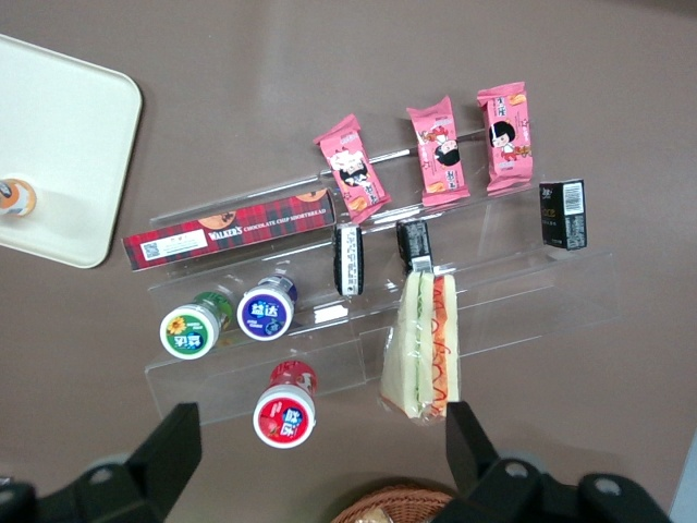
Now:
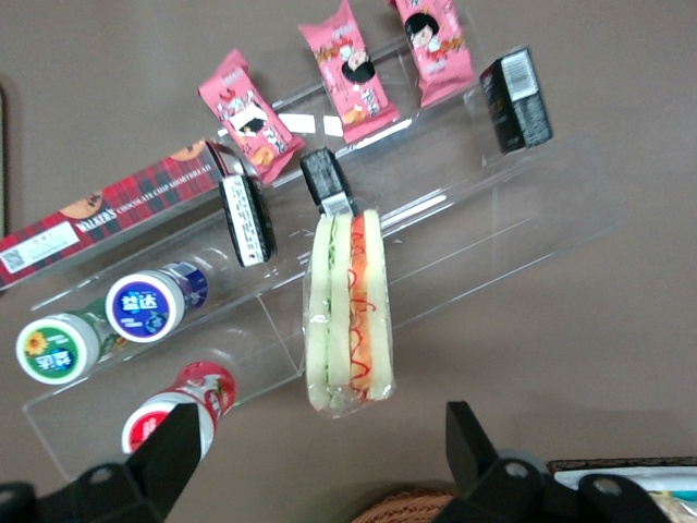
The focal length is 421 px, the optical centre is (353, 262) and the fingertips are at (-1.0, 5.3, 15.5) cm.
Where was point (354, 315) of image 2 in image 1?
[436, 354]
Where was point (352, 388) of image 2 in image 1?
[432, 407]
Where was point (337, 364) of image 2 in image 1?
[424, 388]
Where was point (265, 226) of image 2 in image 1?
[362, 267]
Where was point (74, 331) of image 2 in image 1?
[208, 322]
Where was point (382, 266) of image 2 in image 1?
[456, 320]
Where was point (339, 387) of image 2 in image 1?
[424, 404]
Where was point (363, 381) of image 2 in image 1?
[441, 403]
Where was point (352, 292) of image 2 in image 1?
[434, 336]
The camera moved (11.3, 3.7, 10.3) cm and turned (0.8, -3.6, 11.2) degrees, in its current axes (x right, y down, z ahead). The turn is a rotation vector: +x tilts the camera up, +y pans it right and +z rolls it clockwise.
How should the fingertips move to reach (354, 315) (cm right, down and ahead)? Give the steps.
In image 1: (436, 354)
Lens distortion: small
Without the rotation = (436, 354) rotated by (-0.8, 3.6, -11.2) degrees = (481, 341)
Parallax in x = 481 − 354 = 127 px
Pixels from centre = 481 − 353 = 128 px
Depth = (focal length × move right − pixels from centre × move ahead) ÷ parallax = (421 × 11.3 − 128 × 10.3) ÷ 127 = (4757.3 − 1318.4) ÷ 127 = 3438.9 ÷ 127 = 27.1 cm
Right of the camera = (x − centre x) × depth ÷ focal length = (354 − 353) × 27.1 ÷ 421 = 0.1 cm
Down from the camera = (y − centre y) × depth ÷ focal length = (315 − 262) × 27.1 ÷ 421 = 3.4 cm
From the fingertips = (right, down, depth) − fingertips = (0.1, 3.4, 27.1) − (-1.0, 5.3, 15.5) = (1.1, -1.9, 11.6) cm
Between the fingers? no
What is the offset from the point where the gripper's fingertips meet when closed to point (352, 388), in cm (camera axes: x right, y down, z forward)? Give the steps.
In image 1: (432, 407)
Lens distortion: small
Without the rotation = (432, 407) rotated by (-0.8, 3.6, -11.2) degrees = (488, 395)
Parallax in x = 488 − 352 = 136 px
Pixels from centre = 488 − 353 = 135 px
Depth = (focal length × move right − pixels from centre × move ahead) ÷ parallax = (421 × 11.3 − 135 × 10.3) ÷ 136 = (4757.3 − 1390.5) ÷ 136 = 3366.8 ÷ 136 = 24.8 cm
Right of the camera = (x − centre x) × depth ÷ focal length = (352 − 353) × 24.8 ÷ 421 = -0.1 cm
Down from the camera = (y − centre y) × depth ÷ focal length = (388 − 262) × 24.8 ÷ 421 = 7.4 cm
From the fingertips = (right, down, depth) − fingertips = (-0.1, 7.4, 24.8) − (-1.0, 5.3, 15.5) = (0.9, 2.1, 9.3) cm
Between the fingers? no
